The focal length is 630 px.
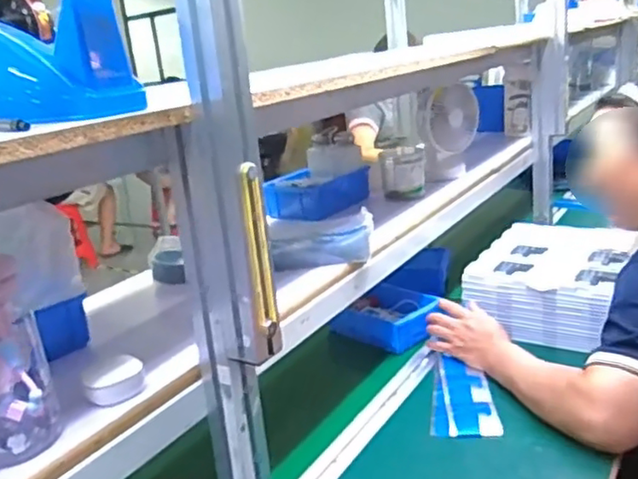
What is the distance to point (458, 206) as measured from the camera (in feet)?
3.85

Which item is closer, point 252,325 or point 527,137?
point 252,325

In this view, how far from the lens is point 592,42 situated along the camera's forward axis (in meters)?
2.30

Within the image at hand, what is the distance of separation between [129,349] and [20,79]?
1.145 feet

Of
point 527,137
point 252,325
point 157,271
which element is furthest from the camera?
point 527,137

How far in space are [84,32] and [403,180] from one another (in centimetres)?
75.8

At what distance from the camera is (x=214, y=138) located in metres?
0.55

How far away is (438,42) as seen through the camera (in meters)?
1.71

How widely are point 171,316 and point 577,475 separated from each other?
53.0 centimetres

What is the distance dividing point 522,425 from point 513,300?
0.878ft

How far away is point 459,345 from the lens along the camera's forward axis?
101.1 centimetres

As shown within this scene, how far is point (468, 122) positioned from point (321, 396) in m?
0.61

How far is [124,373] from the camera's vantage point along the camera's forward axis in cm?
60.0

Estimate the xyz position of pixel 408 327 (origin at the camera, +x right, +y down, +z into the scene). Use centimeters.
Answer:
(15.1, 14.7, 107.6)

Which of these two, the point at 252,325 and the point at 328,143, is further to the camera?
the point at 328,143

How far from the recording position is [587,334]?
1.01 metres

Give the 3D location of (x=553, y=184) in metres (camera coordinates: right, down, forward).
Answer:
(0.591, -0.140, 1.607)

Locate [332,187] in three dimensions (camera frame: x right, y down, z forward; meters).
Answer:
(0.024, -0.095, 1.149)

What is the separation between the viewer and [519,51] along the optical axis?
4.879ft

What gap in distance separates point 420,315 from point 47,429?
2.232ft

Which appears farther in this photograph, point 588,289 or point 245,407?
point 588,289

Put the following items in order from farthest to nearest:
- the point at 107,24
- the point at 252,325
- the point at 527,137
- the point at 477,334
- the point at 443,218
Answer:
the point at 527,137, the point at 443,218, the point at 477,334, the point at 252,325, the point at 107,24

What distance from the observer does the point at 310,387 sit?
120.6cm
